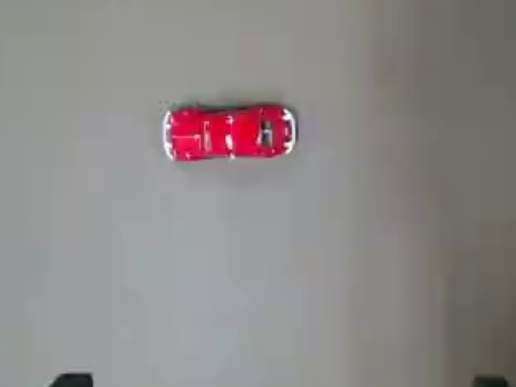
* **width of the car at pixel (228, 135):** 5 cm
* **the car at pixel (228, 135) overall length:** 12 cm
